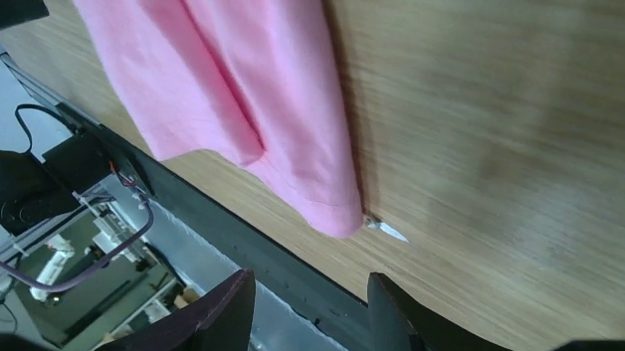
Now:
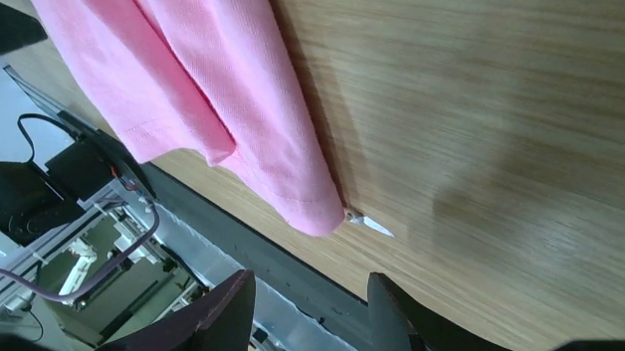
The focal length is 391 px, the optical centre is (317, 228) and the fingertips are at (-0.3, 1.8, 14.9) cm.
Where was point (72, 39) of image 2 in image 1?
[113, 40]
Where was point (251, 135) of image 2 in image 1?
[289, 144]
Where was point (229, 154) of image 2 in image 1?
[257, 159]
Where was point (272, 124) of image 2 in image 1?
[312, 135]
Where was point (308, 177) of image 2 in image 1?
[339, 184]
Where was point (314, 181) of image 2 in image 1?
[344, 188]
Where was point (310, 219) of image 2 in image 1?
[334, 223]
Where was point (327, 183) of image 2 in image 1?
[354, 190]
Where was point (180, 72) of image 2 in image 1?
[221, 81]
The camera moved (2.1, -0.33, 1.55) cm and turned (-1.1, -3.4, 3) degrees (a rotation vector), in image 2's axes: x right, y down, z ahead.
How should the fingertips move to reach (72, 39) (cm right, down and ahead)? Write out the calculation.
In image 1: (113, 40)
Lens distortion: small
Without the rotation = (113, 40) rotated by (1.1, 3.4, -3) degrees = (131, 47)
Parallax in x = 131 - 72 = 59 px
Pixels from centre = 131 - 317 = -186 px
Depth = (focal length * move right - pixels from centre * move ahead) / parallax = (391 * 2.1 - (-186) * 1.55) / 59 = (821.1 - (-288.3)) / 59 = 1109.4 / 59 = 18.8 cm
Right of the camera: about -11.9 cm
Down from the camera: about -9.2 cm
From the fingertips = (right, down, depth) - fingertips = (-11.9, -9.2, 18.8) - (-0.3, 1.8, 14.9) = (-11.6, -11.0, 3.9) cm
Between the fingers? no
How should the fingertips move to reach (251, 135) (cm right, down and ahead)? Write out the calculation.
In image 1: (289, 144)
Lens distortion: small
Without the rotation = (289, 144) rotated by (1.1, 3.4, -3) degrees = (308, 137)
Parallax in x = 308 - 251 = 57 px
Pixels from centre = 308 - 317 = -9 px
Depth = (focal length * move right - pixels from centre * move ahead) / parallax = (391 * 2.1 - (-9) * 1.55) / 57 = (821.1 - (-13.95)) / 57 = 835.05 / 57 = 14.6 cm
Right of the camera = (x - centre x) * depth / focal length = (251 - 317) * 14.6 / 391 = -2.5 cm
Down from the camera = (y - centre y) * depth / focal length = (135 - 228) * 14.6 / 391 = -3.5 cm
From the fingertips = (right, down, depth) - fingertips = (-2.5, -3.5, 14.6) - (-0.3, 1.8, 14.9) = (-2.2, -5.3, -0.3) cm
Between the fingers? no
